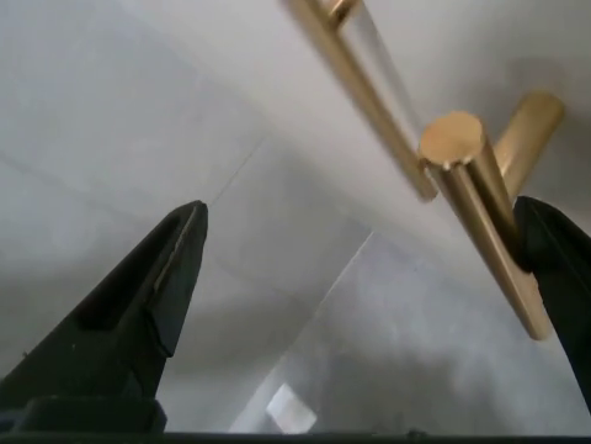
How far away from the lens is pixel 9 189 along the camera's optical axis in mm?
465

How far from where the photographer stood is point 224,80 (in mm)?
518

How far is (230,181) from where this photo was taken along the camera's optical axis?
23.78 inches

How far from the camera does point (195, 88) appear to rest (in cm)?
51.2

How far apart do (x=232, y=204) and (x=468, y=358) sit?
43.8cm

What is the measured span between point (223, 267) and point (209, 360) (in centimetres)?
20.9

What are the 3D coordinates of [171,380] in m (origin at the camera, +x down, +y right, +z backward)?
(0.284, -0.220, -0.745)

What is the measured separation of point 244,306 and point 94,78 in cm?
44.8

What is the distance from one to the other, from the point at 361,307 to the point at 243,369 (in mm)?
275

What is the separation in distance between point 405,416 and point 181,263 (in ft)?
2.122

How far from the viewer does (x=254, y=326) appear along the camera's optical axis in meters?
0.789

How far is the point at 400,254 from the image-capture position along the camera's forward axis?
766 millimetres

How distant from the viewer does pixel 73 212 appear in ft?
1.684

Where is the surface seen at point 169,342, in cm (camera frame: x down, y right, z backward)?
(3.5, -3.7, -12.2)

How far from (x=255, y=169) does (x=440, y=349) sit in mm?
414

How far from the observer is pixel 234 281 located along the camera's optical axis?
2.330 feet

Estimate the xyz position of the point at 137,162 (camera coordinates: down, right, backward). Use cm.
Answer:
(-7.4, -19.5, -51.9)

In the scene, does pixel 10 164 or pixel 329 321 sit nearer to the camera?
pixel 10 164

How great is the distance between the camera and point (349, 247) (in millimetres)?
833

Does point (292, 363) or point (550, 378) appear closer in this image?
point (550, 378)
